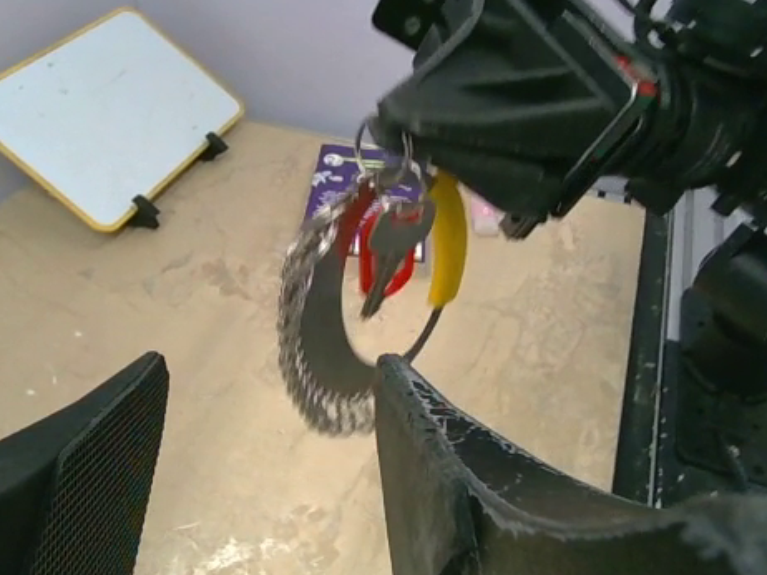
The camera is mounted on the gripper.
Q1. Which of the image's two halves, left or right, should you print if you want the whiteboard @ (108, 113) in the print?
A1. left

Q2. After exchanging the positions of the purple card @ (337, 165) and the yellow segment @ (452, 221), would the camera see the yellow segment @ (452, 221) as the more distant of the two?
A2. yes

